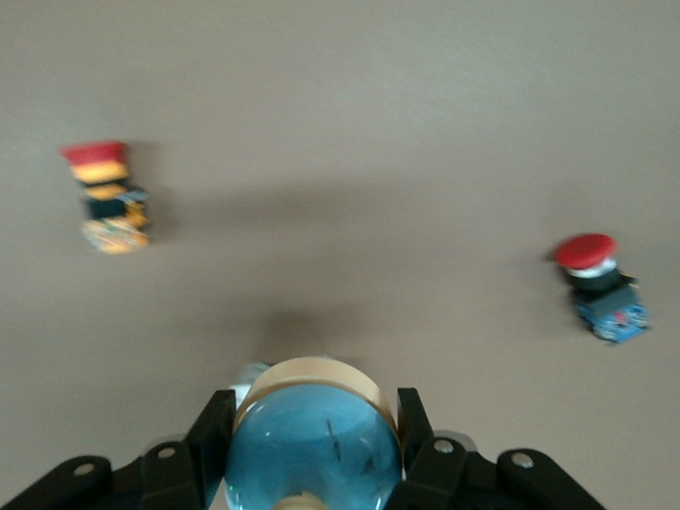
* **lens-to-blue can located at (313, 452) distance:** 11.4 cm
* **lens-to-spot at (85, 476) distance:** 10.0 cm
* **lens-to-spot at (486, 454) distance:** 35.8 cm
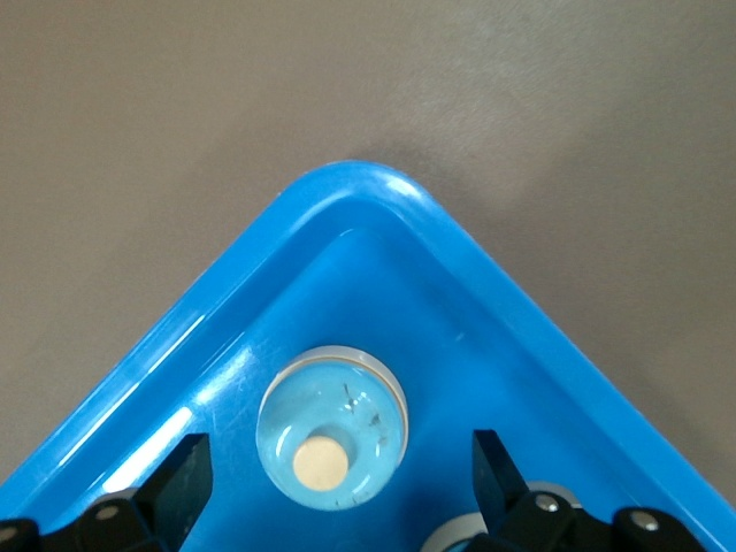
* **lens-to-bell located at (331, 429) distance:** 16.0 cm
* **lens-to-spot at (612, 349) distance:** 18.9 cm
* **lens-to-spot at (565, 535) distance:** 9.4 cm
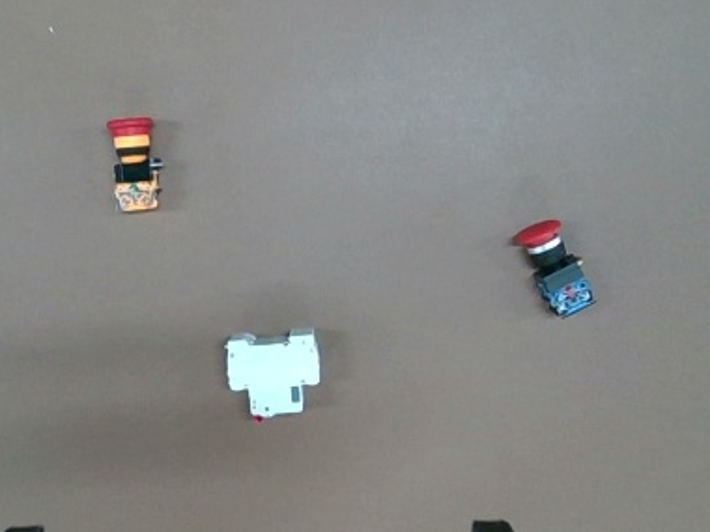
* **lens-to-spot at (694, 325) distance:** 64.4 cm
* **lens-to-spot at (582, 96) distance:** 62.0 cm
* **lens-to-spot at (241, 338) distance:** 61.3 cm
